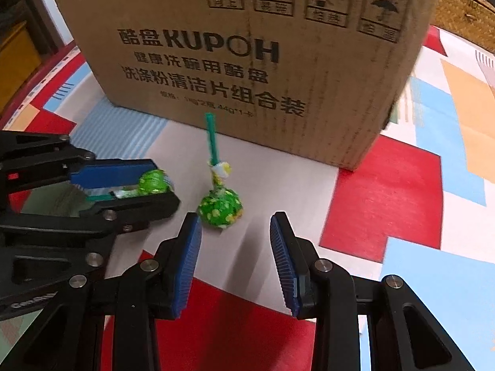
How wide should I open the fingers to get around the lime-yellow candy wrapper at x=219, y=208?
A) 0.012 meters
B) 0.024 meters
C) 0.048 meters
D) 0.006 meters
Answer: B)
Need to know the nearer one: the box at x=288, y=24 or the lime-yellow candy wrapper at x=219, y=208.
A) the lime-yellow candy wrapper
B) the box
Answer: B)
